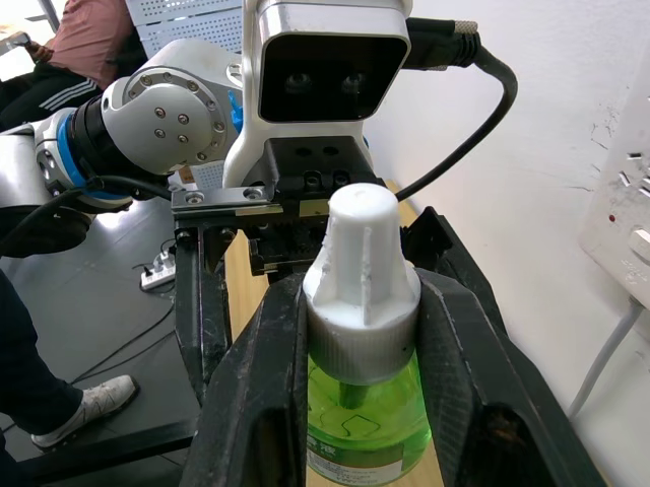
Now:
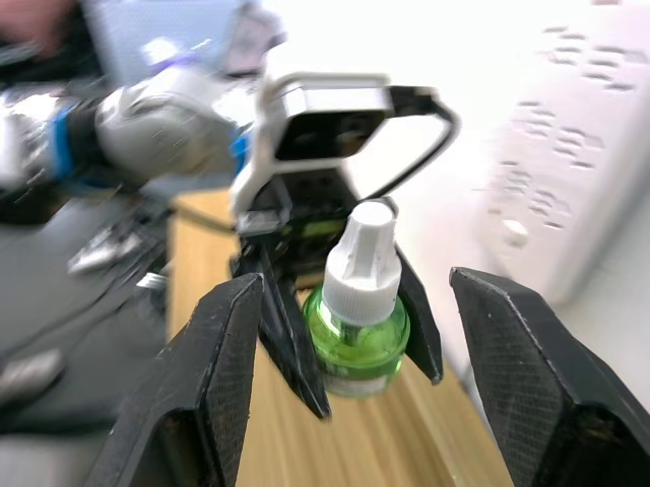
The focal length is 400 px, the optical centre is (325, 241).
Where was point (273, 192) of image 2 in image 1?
moved
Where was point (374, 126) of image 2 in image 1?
moved
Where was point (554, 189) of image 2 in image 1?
out of view
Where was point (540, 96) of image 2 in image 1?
out of view
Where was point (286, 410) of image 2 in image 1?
hidden
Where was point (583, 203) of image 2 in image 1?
out of view
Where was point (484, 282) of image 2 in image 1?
on the gripper
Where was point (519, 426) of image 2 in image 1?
on the gripper
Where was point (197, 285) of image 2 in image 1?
hidden
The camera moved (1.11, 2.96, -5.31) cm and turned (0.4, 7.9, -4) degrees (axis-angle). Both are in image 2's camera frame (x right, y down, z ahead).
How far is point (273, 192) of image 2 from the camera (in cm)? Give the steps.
Same point in image 1: it moved, so can't triangulate
Estimated depth ≈ 18.8 cm
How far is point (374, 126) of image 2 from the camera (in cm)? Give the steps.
Same point in image 1: it moved, so can't triangulate
Estimated depth ≈ 16.2 cm
